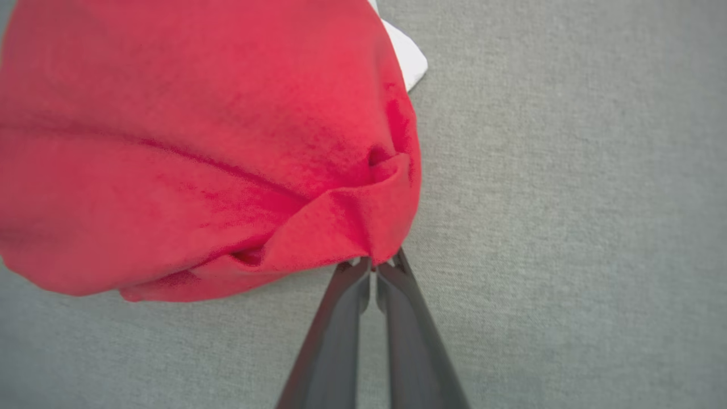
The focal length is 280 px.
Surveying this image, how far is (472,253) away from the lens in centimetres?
15.3

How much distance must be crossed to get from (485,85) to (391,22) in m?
0.078

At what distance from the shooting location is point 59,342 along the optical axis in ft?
0.578

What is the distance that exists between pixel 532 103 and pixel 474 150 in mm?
47

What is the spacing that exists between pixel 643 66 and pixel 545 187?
0.109 metres

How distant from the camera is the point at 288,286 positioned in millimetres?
161

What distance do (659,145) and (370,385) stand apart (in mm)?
213

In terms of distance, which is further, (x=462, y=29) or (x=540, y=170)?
(x=462, y=29)

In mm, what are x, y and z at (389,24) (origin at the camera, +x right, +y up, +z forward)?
(18, 117, 180)

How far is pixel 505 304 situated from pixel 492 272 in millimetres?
18

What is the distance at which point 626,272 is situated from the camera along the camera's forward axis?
14.6cm

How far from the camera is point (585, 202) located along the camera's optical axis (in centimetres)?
15.3

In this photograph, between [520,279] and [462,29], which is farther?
[462,29]

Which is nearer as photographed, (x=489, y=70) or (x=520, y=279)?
(x=520, y=279)

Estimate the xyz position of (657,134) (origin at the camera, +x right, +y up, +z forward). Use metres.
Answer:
(0.175, 0.041, 0.157)

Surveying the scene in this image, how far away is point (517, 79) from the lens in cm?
17.0

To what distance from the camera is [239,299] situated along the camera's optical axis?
0.163 m

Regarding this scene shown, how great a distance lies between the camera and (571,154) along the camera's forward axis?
0.520 feet

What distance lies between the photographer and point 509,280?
150 millimetres

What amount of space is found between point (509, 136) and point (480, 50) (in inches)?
2.42

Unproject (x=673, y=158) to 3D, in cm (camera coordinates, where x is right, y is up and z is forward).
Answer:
(18.2, 2.6, 15.4)
